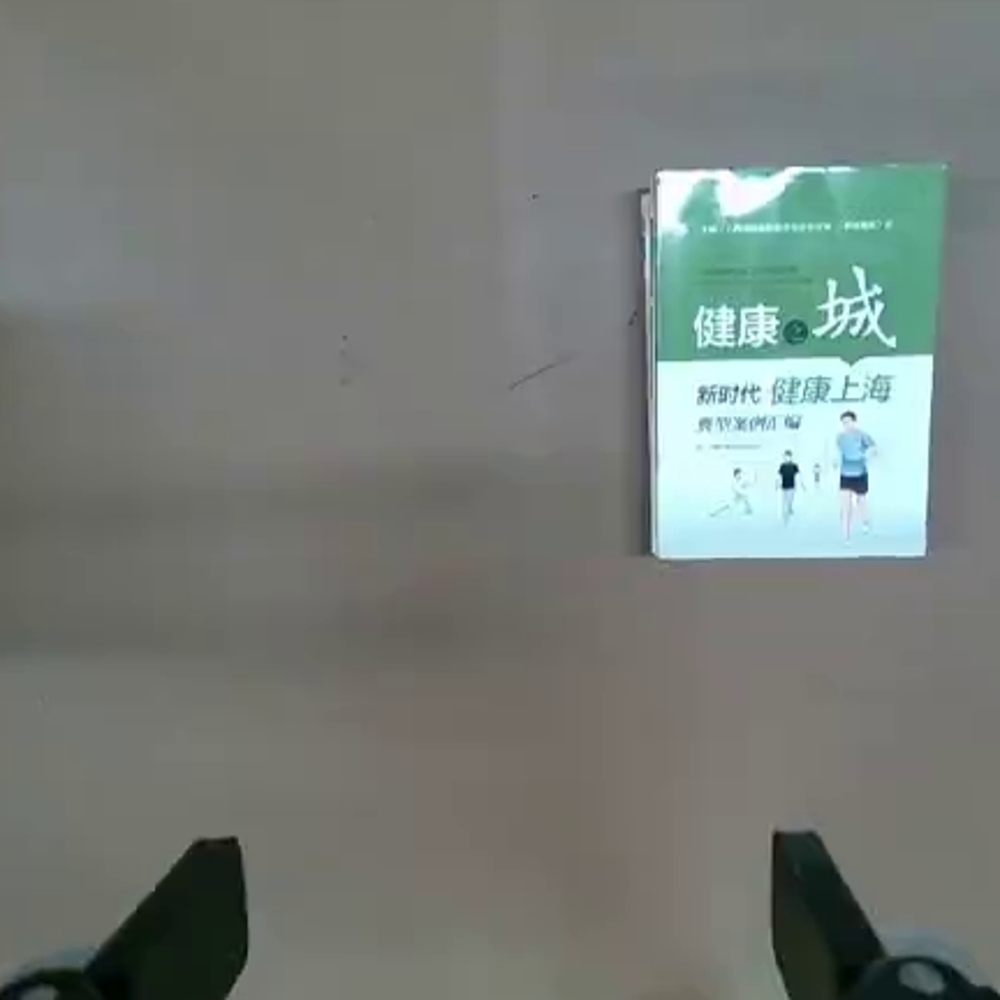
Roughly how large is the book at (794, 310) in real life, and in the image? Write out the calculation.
True size ≈ 23.9 cm
Endpoints: (793, 171), (797, 557)
Size in the image = sqrt((797 - 793)^2 + (557 - 171)^2) = 386 px
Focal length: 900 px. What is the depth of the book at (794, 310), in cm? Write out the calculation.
Distance = focal length * true size / size in the image = 900 * 23.9 / 386 = 55.7 cm
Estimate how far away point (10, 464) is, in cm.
62.3
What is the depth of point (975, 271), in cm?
58.4
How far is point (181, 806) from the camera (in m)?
0.676
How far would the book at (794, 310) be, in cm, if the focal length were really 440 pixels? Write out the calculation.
Distance = focal length * true size / size in the image = 440 * 23.9 / 386 = 27.2 cm
